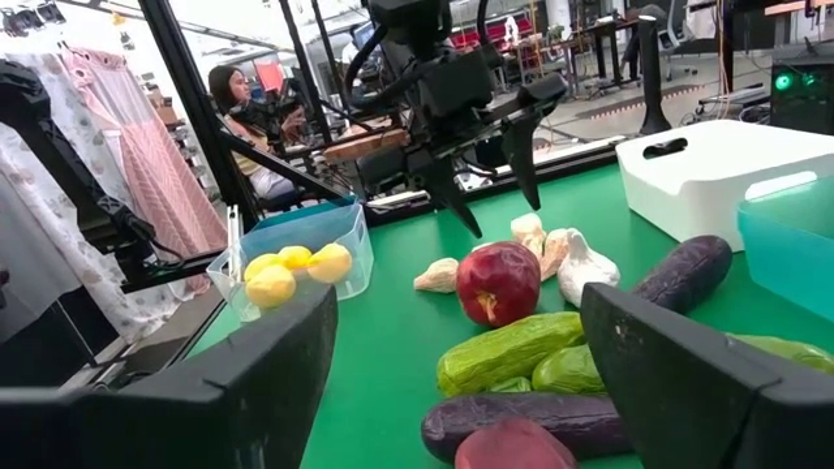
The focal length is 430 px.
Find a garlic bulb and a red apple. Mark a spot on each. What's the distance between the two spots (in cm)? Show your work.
Garlic bulb: at (587, 267), depth ≈ 39.3 cm
Red apple: at (499, 271), depth ≈ 37.7 cm
Difference across the image ≈ 8.3 cm
Depth difference = 39.3 - 37.7 = 1.6 cm
Distance = √(difference across the image² + depth difference²) = √(8.3² + 1.6²) = 8.5 cm
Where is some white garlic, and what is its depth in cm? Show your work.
Location: (554, 255)
Edge pixels: (548, 278), (560, 228)
Apparent size = √((560 - 548)² + (278 - 228)²) = 51 px
Real size ≈ 5.5 cm
Distance = focal length × real size / apparent size = 430 × 5.5 / 51 = 46.4 cm
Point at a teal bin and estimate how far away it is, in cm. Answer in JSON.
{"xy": [791, 254], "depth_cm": 30.9}
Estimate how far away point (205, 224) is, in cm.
385.1
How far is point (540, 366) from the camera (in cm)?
30.1
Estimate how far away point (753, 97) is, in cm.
342.2
